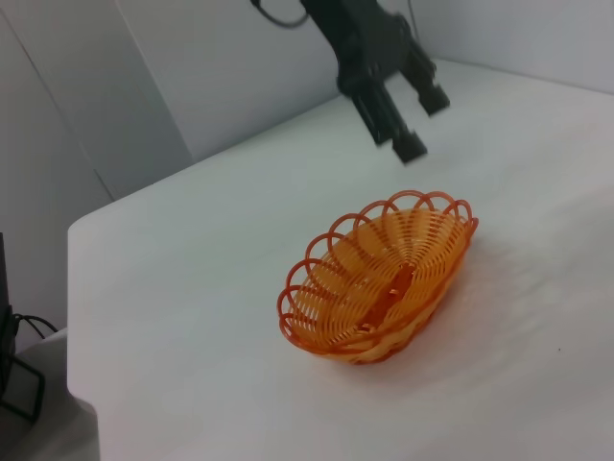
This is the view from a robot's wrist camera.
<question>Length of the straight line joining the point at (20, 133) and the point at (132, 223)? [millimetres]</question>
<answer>468 mm.</answer>
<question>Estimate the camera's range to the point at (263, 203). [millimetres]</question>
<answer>675 mm.</answer>
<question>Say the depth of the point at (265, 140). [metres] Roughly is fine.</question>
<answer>0.86 m.</answer>
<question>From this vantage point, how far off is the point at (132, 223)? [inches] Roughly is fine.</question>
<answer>30 in.</answer>
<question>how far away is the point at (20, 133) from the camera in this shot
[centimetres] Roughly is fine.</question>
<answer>108 cm.</answer>
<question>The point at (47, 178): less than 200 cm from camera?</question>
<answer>Yes.</answer>
